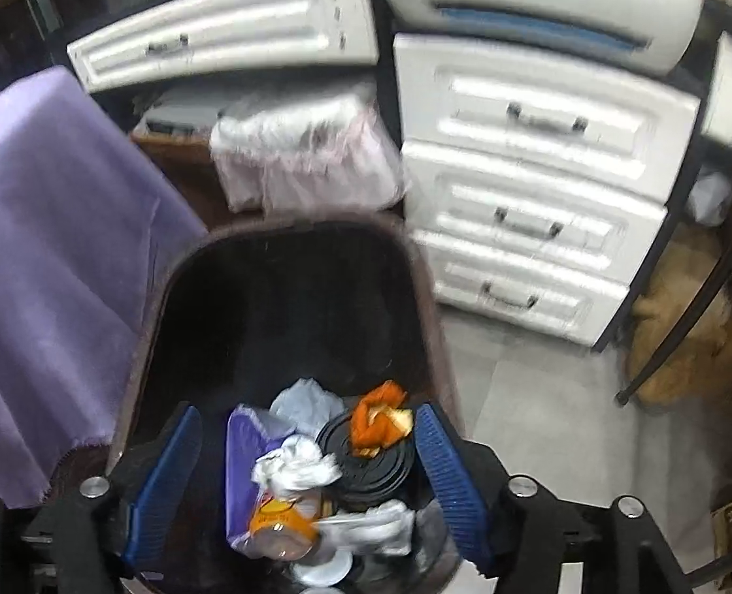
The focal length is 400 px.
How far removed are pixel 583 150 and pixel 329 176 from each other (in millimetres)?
403

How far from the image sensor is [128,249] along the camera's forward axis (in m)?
0.33

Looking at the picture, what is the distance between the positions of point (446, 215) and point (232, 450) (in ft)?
1.62

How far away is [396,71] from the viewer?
512mm

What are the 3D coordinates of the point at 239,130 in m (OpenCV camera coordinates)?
(-0.222, -0.307, 0.661)

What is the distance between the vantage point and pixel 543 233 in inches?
23.53

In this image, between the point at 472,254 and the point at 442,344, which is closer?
the point at 442,344

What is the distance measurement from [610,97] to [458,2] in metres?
0.22

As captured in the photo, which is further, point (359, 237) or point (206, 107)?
point (206, 107)

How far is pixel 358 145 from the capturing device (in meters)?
0.58

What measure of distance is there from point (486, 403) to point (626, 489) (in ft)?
1.17

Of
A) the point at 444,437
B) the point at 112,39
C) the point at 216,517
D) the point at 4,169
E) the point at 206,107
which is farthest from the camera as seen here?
the point at 206,107

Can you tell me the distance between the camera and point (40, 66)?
42.39 inches

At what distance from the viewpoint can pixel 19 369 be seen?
0.558 feet

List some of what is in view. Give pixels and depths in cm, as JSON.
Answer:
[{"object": "dark brown plastic trash bin", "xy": [177, 301], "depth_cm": 29.6}, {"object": "black round lid", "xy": [370, 467], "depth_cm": 30.8}, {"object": "orange label", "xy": [276, 519], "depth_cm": 29.5}, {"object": "crumpled orange wrapper", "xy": [380, 418], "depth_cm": 30.6}]

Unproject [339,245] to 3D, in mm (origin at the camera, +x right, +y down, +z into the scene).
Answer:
(-22, -43, 335)

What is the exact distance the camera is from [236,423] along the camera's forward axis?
0.37 meters

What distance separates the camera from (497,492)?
0.08 m
